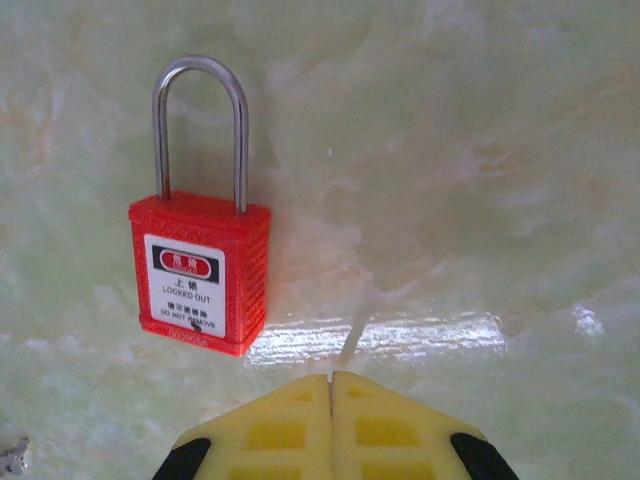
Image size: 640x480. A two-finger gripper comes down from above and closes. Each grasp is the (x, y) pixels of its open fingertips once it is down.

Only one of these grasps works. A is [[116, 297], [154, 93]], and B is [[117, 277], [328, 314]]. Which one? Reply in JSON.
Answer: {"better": "B", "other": "slips"}

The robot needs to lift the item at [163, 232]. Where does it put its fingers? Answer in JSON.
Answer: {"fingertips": [[133, 197], [300, 220]]}

